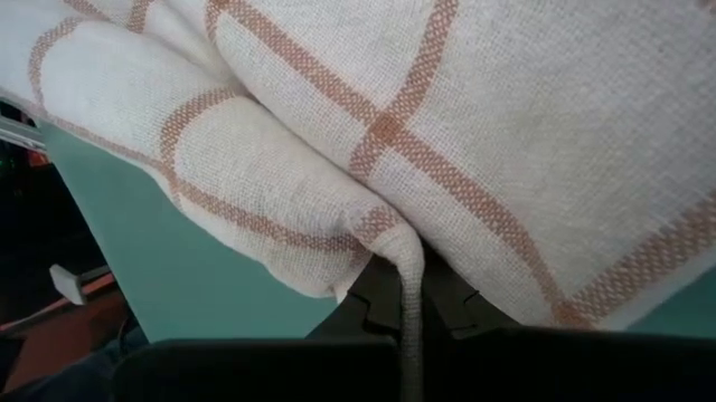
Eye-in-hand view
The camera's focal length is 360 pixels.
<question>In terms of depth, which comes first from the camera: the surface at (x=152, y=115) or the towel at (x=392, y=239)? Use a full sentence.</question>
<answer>Weighing the surface at (x=152, y=115) against the towel at (x=392, y=239) for camera distance, the nearer is the towel at (x=392, y=239).</answer>
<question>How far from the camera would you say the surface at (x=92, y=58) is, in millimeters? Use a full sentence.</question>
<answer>From where the picture was taken, the surface at (x=92, y=58) is about 128mm away.</answer>
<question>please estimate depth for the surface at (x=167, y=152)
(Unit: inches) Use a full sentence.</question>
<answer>Seen from the camera, the surface at (x=167, y=152) lies at a depth of 4.6in.</answer>
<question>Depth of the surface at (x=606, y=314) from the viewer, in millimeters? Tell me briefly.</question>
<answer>The surface at (x=606, y=314) lies at roughly 88mm from the camera.</answer>
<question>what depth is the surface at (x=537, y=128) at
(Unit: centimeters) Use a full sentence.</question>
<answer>The surface at (x=537, y=128) has a depth from the camera of 8.2cm.</answer>
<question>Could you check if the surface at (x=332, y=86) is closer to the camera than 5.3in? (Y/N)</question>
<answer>Y</answer>
